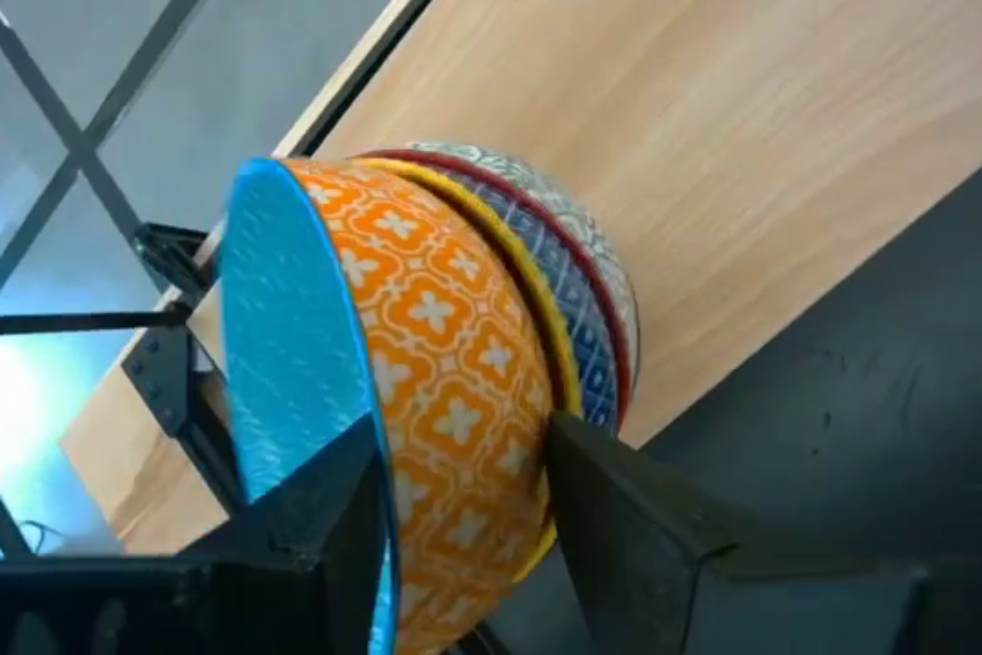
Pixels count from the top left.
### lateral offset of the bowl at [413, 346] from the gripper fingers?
Left 10 mm

